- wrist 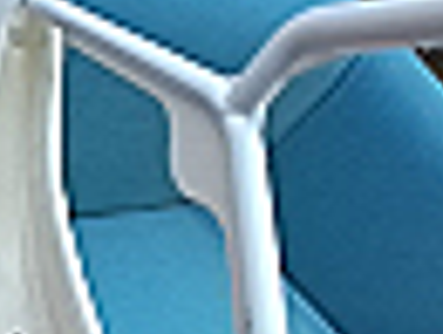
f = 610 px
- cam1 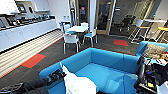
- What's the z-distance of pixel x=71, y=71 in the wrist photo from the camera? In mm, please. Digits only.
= 510
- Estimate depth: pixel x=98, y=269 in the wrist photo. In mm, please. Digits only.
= 686
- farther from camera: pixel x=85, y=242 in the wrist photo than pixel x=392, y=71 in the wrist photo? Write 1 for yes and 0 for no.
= 0
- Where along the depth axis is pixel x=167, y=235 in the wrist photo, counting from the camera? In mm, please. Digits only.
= 803
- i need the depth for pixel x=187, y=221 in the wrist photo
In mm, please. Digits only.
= 853
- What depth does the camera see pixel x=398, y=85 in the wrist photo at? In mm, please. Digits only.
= 857
